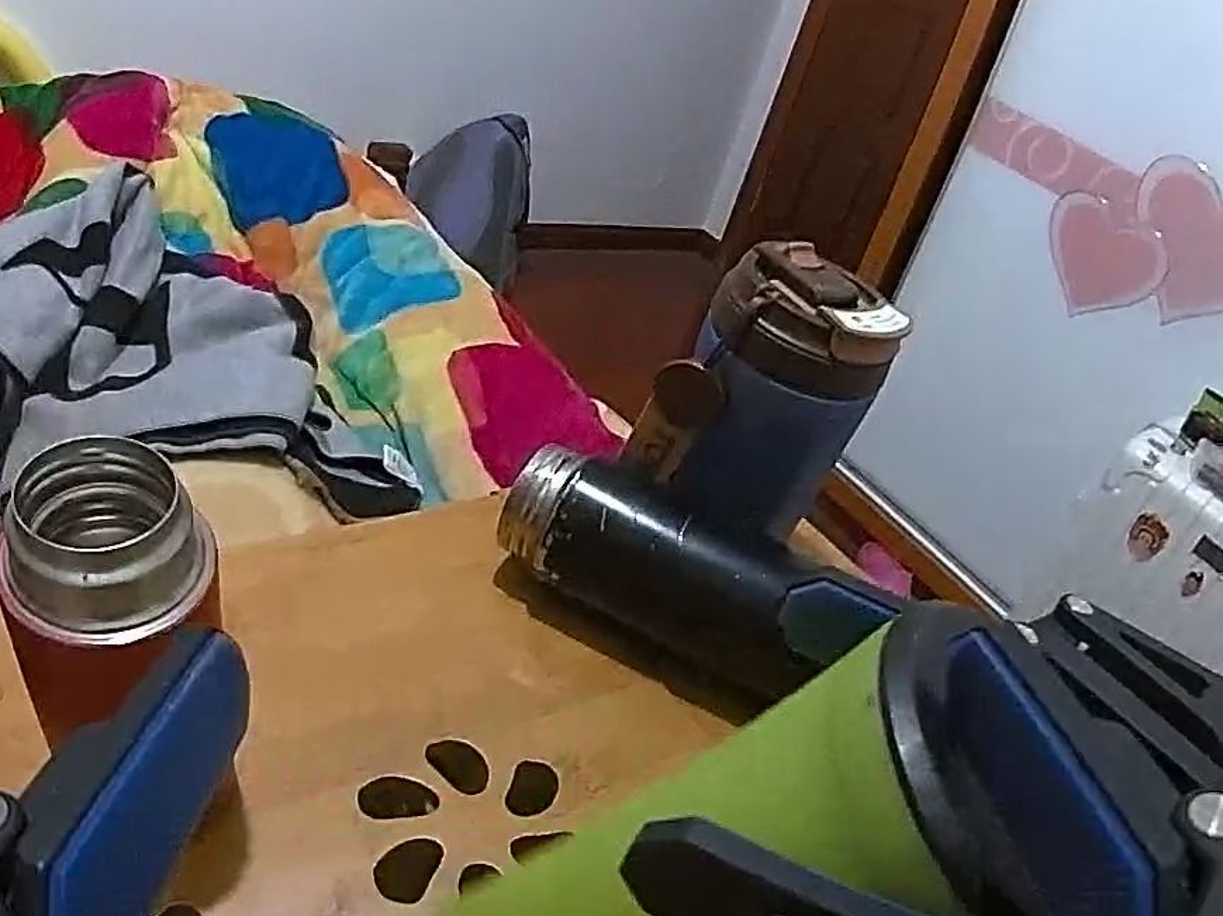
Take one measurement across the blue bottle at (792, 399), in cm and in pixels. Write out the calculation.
Actual span ≈ 7.6 cm
Edges: (697, 351), (854, 431)
Span in the image = sqrt((854 - 697)^2 + (431 - 351)^2) = 176 px
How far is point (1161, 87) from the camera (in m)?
1.141
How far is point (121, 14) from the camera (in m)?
1.435
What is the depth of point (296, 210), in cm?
86.7
